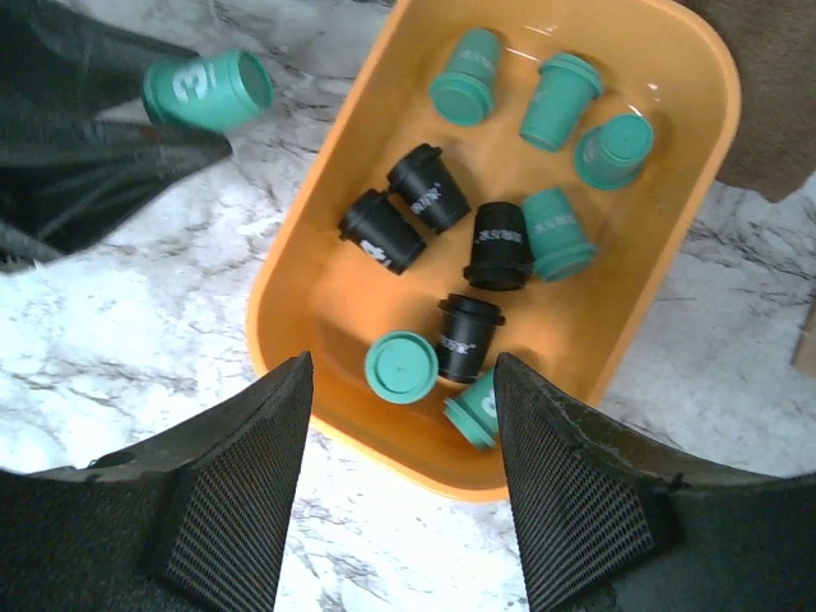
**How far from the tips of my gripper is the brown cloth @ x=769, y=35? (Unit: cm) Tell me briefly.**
22.4 cm.

